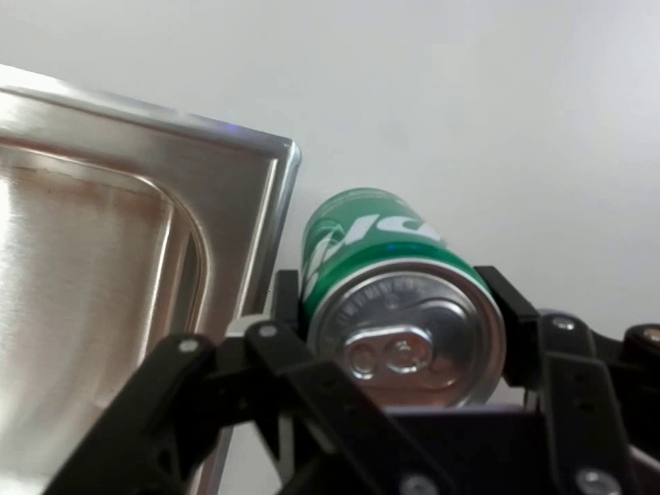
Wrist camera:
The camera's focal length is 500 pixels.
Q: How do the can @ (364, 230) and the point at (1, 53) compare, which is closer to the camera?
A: the can @ (364, 230)
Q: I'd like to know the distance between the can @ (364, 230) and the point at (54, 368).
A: 30.3 centimeters
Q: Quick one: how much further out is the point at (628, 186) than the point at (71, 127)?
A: 3.7 centimeters
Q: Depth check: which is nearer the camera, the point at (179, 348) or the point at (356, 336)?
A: the point at (179, 348)
